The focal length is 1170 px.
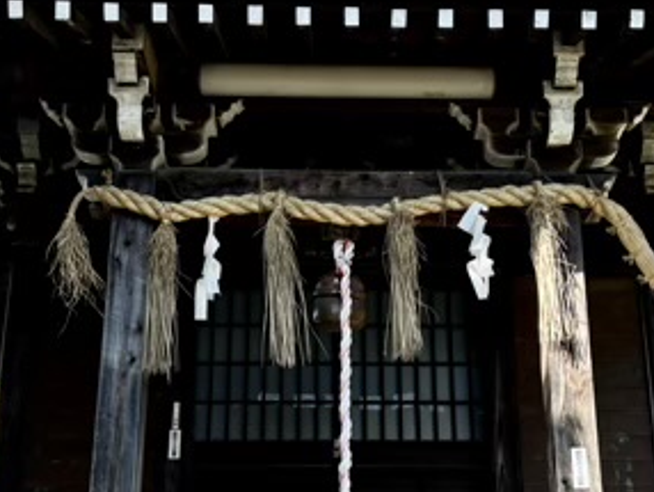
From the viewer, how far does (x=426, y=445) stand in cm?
766

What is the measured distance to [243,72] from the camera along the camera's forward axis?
5638 millimetres

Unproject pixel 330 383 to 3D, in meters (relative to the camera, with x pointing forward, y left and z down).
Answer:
(7.79, -0.02, 0.92)

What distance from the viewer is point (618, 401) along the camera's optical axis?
7.54 m

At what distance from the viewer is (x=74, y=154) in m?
5.92

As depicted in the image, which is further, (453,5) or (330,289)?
(330,289)

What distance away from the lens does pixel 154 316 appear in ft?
18.1

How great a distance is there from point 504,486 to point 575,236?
2.29m

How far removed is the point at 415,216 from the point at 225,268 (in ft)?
8.07

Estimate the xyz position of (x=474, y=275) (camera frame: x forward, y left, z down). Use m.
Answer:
(5.43, -0.69, 0.14)

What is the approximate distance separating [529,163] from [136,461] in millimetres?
2339

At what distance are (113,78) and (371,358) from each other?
10.2 ft

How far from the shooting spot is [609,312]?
7.65m

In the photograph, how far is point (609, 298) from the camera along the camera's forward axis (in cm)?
767

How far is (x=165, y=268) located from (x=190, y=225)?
0.46 meters

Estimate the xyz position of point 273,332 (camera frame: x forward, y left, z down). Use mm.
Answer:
(5553, 255, 414)

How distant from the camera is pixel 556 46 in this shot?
5379mm

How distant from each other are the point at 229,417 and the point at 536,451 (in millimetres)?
2017

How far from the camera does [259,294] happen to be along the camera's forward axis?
26.0 ft
